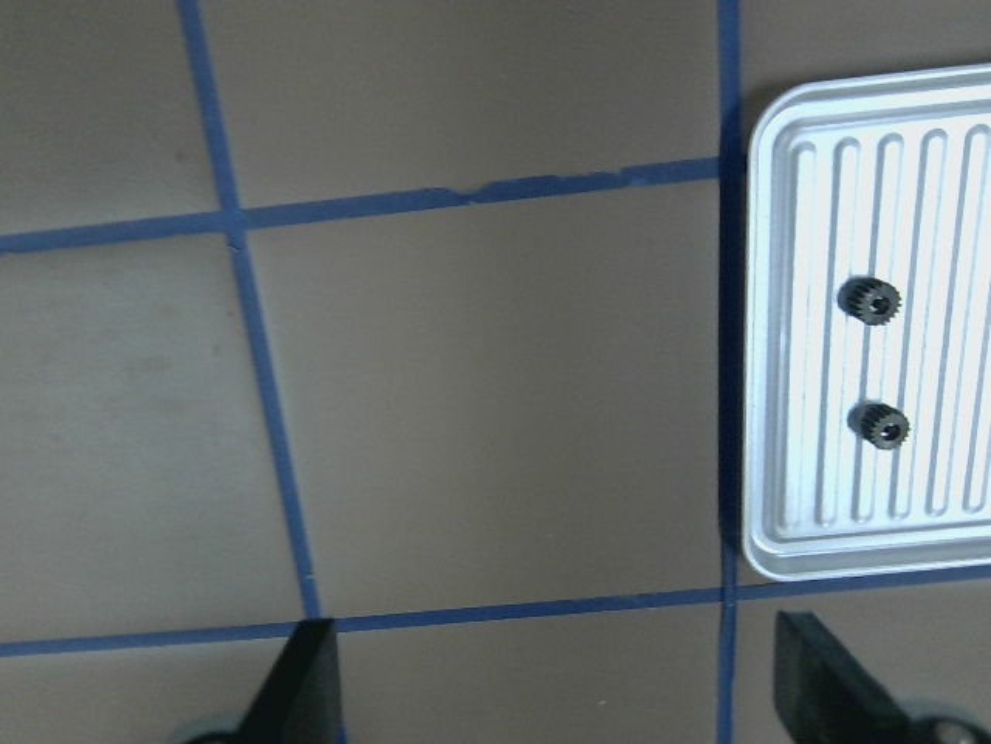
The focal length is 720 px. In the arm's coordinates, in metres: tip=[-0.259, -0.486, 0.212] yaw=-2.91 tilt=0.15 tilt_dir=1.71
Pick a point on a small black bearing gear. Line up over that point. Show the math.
Small black bearing gear: at (869, 298)
Where the gripper would land: (527, 370)
Offset right in the image ≈ 0.169 m
Offset up in the image ≈ 0.036 m
Image right, in the arm's axes = (cos(yaw), sin(yaw)) = (cos(-2.91), sin(-2.91)) = (-0.973, -0.230)
Image up, in the arm's axes = (-sin(yaw), cos(yaw)) = (0.230, -0.973)
Move = offset right · image right + offset up · image up = 0.169 · (-0.973, -0.230) + 0.036 · (0.230, -0.973) = (-0.156, -0.074) m
Target = tip + move = (-0.259, -0.486) + (-0.156, -0.074) = (-0.415, -0.560) m
Distance to move = √((-0.156)² + (-0.074)²) = 0.173 m
Lined up to begin with (within 0.02 m)? 0.173 ≥ 0.02, so no
